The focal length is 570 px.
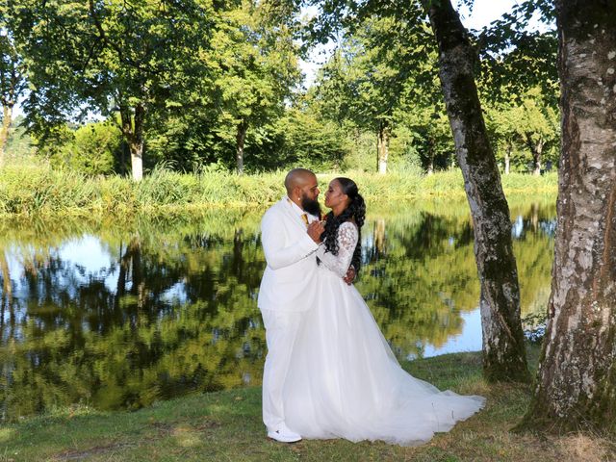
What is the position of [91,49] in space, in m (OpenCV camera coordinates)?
(-3.59, -3.01, 9.53)

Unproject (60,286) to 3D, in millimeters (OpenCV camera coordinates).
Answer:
(-6949, 1552, 16094)

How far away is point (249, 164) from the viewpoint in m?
54.5

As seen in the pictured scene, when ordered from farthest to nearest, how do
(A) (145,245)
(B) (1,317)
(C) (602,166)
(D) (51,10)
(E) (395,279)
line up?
1. (A) (145,245)
2. (E) (395,279)
3. (B) (1,317)
4. (D) (51,10)
5. (C) (602,166)

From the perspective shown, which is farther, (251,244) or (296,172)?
(251,244)

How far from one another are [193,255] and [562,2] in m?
18.2

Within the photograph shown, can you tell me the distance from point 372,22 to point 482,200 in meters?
5.91

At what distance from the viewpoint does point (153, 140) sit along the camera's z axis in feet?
146

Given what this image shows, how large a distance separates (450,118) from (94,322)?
9.59 m

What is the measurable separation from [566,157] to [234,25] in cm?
3514

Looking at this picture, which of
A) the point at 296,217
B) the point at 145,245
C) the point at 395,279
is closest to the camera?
the point at 296,217

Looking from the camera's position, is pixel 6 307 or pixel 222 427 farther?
pixel 6 307

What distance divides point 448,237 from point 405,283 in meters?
10.4

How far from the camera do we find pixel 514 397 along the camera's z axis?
5.68m

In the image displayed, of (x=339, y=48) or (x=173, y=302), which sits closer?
(x=339, y=48)

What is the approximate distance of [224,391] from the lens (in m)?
8.12

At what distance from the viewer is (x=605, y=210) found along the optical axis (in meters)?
4.07

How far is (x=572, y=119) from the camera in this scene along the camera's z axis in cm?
418

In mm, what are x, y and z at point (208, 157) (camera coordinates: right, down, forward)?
(-8764, -6478, 50500)

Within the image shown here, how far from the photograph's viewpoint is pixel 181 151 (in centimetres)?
4906

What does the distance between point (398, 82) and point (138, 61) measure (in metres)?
4.88

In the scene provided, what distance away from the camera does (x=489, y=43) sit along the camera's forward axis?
8.52m

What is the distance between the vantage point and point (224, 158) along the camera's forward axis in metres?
51.6
